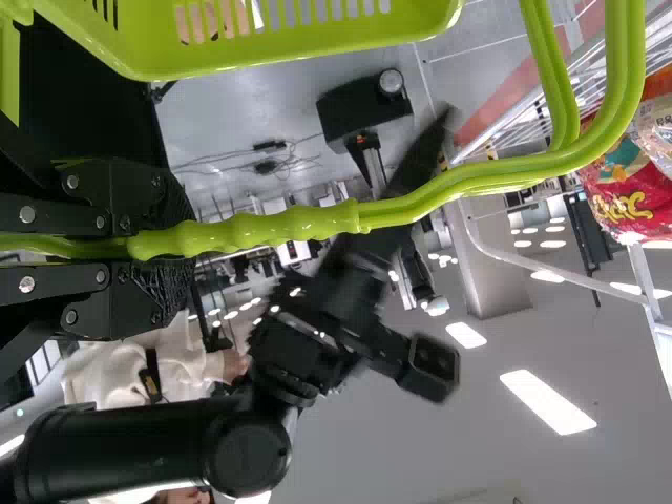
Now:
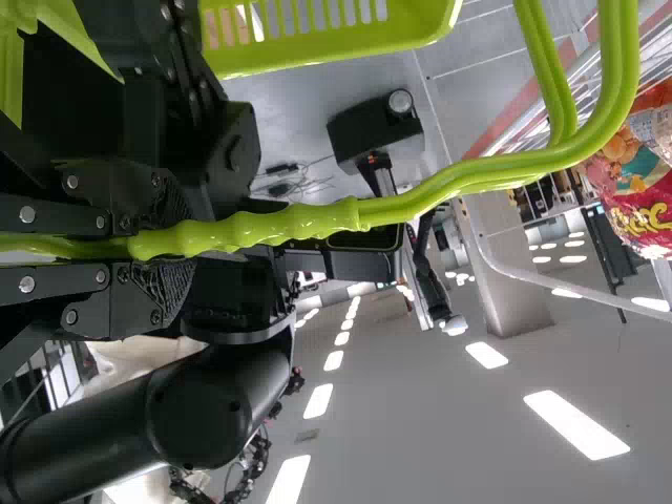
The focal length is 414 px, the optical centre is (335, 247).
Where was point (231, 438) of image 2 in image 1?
moved
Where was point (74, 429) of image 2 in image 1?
moved
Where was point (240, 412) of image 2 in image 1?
moved
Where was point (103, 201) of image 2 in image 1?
on the gripper
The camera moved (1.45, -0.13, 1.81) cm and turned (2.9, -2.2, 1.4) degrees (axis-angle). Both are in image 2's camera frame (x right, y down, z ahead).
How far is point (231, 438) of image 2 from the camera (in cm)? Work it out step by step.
Match in image 1: it moved, so can't triangulate
Depth ≈ 28.1 cm
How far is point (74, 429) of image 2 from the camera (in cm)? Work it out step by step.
Match in image 1: it moved, so can't triangulate
Depth ≈ 29.0 cm
